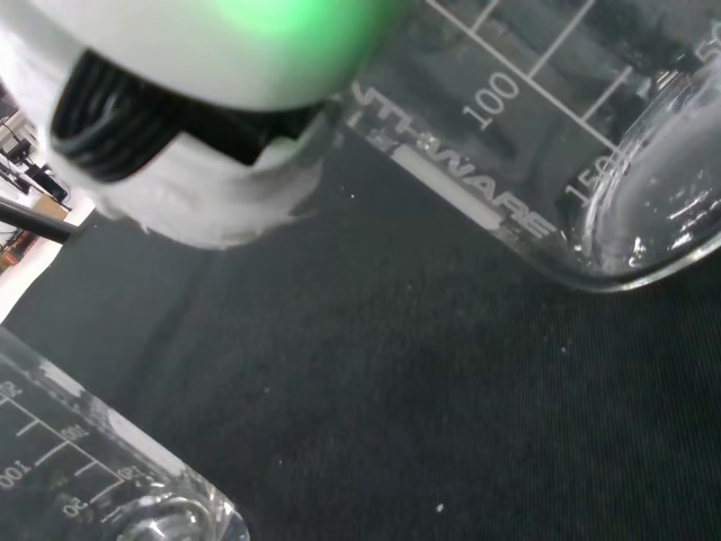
[request] how far is the spot at pixel (613, 503) from the spot at pixel (497, 271) in real life
(Unit: inches) Just the number.
[reply] 2.9
[request] What's the depth of the spot at pixel (331, 174) in this frame in inches? Just the number.
[reply] 11.7
[request] So how far away from us is the spot at pixel (519, 263) in this picture in inches? Just the number.
[reply] 6.7
[request] Compute the depth of the spot at pixel (483, 429) in camera coordinates. (Unit: inches) Just the number.
[reply] 5.4
[request] Is the spot at pixel (613, 503) less than 6.3 inches out from the lens?
[reply] Yes.
